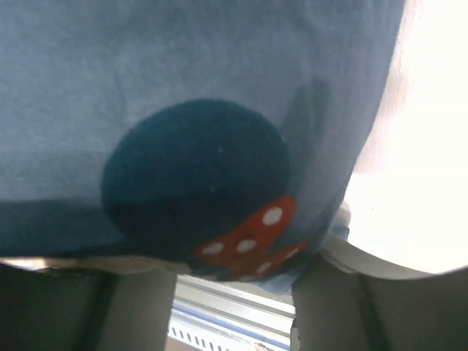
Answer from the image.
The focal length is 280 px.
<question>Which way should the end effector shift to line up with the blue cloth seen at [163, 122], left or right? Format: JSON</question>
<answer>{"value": "left"}</answer>
